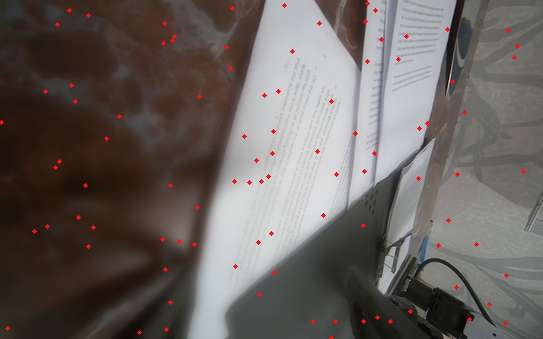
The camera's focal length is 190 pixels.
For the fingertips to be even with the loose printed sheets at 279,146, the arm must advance 52 mm.
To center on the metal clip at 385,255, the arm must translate right.
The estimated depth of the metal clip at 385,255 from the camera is 314 mm.
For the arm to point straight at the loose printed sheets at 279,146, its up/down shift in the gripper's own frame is 45 mm up.
